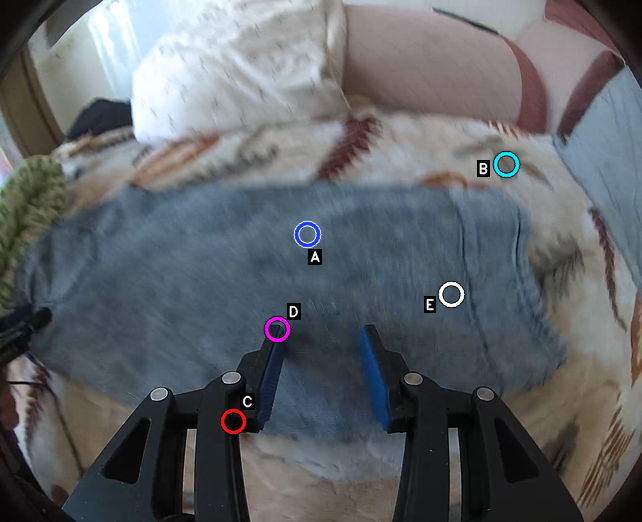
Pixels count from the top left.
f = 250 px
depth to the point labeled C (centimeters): 6.1
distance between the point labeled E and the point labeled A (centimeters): 9.8
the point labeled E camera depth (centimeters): 13.4
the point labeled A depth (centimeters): 15.8
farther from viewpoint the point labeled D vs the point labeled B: point labeled B
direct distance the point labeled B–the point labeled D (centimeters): 32.6
